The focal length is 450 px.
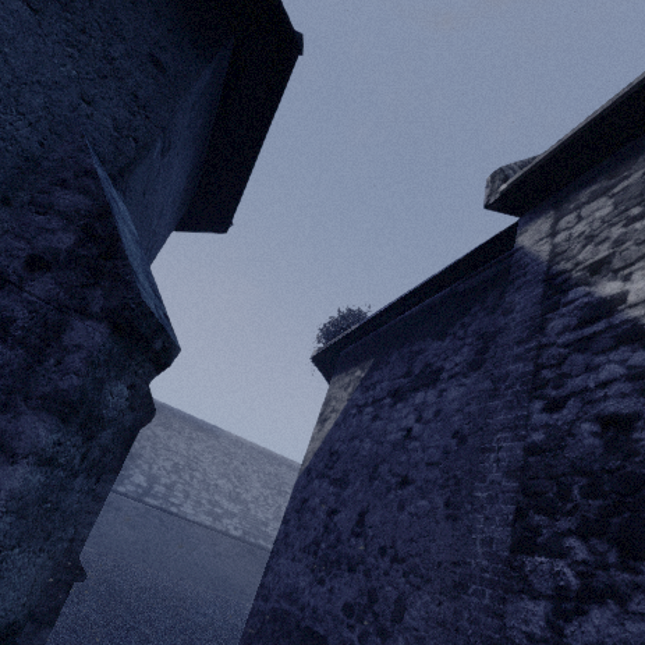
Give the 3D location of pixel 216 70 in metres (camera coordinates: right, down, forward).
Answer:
(-1.08, -2.57, 4.52)

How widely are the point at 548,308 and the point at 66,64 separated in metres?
4.04

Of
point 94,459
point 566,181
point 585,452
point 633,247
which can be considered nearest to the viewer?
point 94,459

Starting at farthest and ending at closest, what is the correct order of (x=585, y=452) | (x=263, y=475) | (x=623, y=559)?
(x=263, y=475)
(x=585, y=452)
(x=623, y=559)

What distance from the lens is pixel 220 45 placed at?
4.28 metres

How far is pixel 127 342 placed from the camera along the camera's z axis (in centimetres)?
258

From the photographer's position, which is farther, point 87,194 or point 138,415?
point 138,415

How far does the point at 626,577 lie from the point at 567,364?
4.56ft

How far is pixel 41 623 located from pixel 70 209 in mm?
4460

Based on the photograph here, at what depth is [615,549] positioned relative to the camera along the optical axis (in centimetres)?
232

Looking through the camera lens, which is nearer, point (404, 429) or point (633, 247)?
point (633, 247)

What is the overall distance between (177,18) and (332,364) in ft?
25.8

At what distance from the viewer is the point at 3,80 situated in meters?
2.76

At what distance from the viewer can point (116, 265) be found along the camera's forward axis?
261 centimetres

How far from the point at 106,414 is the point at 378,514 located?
4153mm

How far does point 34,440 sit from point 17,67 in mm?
2365

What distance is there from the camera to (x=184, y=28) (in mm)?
3909

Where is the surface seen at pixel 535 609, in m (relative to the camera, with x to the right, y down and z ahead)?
(1.21, 1.63, 2.56)

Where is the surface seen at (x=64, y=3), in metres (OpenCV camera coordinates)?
(-1.78, -2.20, 3.05)

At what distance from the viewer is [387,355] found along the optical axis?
7.78 meters

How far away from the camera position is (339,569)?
5.93m

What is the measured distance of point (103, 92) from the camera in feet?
10.9

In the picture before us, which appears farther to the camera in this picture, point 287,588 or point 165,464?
point 165,464
